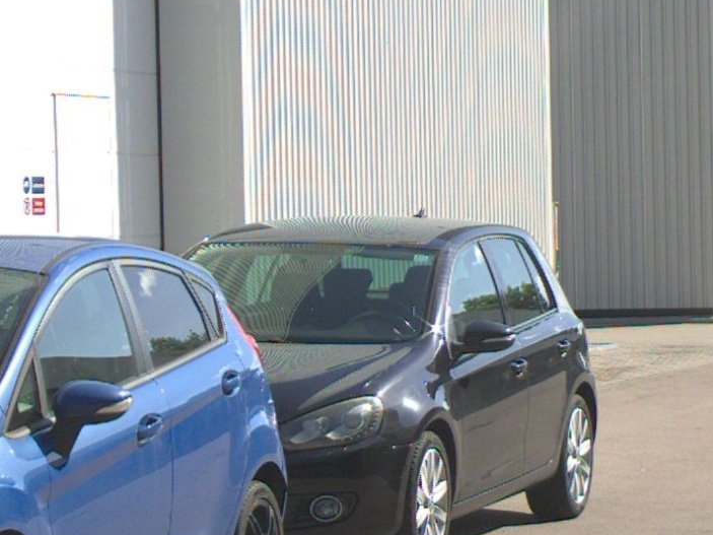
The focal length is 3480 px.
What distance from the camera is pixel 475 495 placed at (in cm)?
1497

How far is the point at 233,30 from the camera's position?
26.4 m

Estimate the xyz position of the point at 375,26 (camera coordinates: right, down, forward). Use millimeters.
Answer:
(161, -1974, 28844)

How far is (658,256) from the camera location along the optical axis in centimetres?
4369

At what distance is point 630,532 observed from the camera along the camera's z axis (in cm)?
1665

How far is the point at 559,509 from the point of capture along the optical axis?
17147mm

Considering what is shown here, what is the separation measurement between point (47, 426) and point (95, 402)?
0.63 ft

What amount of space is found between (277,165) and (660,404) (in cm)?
341

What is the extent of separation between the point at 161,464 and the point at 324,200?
53.5 ft

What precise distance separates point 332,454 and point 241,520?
223cm

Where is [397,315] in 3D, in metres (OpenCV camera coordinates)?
(0.20, 0.24, 17.28)

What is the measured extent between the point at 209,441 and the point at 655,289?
32.3 metres

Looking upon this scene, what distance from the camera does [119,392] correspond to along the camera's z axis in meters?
10.7

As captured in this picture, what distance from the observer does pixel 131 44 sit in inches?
1002

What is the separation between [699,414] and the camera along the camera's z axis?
25.2 m

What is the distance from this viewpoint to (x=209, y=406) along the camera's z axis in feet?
38.5

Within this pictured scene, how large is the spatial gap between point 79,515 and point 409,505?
379 centimetres

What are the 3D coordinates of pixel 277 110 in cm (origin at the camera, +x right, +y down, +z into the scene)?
(-61, -119, 2650)
